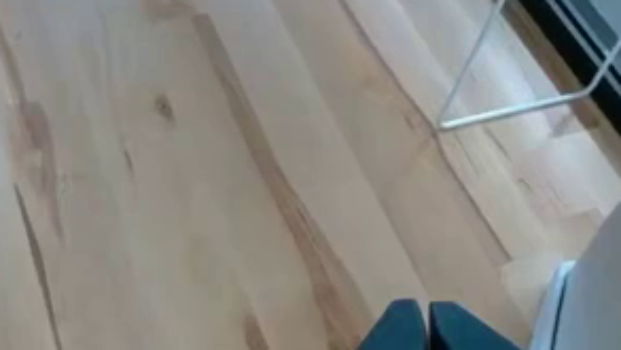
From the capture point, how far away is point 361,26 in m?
0.465

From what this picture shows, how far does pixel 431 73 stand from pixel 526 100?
0.217ft

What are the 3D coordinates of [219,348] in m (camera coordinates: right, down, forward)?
(-0.041, 0.081, 0.321)

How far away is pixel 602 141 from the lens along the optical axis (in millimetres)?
439

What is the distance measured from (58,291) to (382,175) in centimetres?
18.0

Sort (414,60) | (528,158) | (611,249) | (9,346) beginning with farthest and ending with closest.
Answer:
(414,60)
(528,158)
(9,346)
(611,249)

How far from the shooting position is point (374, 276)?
355 mm

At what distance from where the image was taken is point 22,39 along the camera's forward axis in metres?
0.412

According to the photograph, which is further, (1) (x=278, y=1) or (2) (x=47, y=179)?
(1) (x=278, y=1)

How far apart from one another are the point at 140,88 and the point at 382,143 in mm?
142

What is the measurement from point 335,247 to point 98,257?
0.117 m

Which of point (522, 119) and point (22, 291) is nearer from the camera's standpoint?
point (22, 291)

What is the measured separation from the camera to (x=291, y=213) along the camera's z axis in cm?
37.0

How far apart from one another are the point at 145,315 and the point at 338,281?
0.095 meters

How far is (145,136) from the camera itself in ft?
1.264

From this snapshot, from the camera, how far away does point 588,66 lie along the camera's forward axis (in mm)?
463

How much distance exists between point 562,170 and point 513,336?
12.3 centimetres

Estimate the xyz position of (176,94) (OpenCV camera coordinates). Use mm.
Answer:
(-75, -45, 407)

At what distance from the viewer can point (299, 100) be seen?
1.372 ft

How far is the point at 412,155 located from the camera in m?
0.406

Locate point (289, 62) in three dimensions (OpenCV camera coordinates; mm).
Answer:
(-12, -69, 435)

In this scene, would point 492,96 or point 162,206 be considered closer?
point 162,206

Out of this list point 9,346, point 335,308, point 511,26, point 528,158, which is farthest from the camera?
point 511,26
